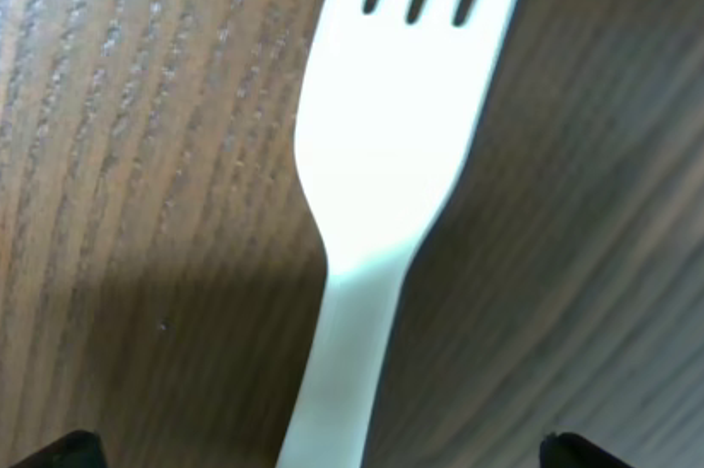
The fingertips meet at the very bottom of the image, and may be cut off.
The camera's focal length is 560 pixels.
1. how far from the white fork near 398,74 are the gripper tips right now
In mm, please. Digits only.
65
